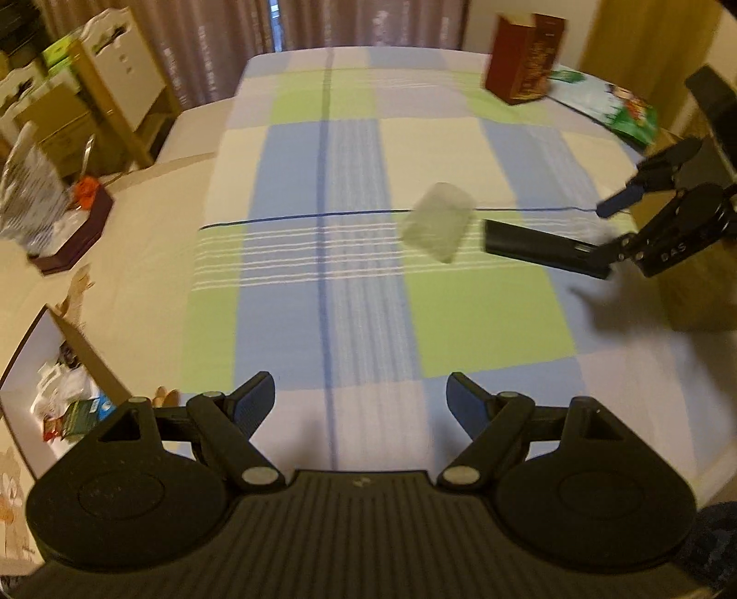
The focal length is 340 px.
farther one between the point at (404, 351) and the point at (625, 155) ... The point at (625, 155).
the point at (243, 471) depth (from camera) ... 61 mm.
estimated depth of the point at (529, 341) ... 266 mm.
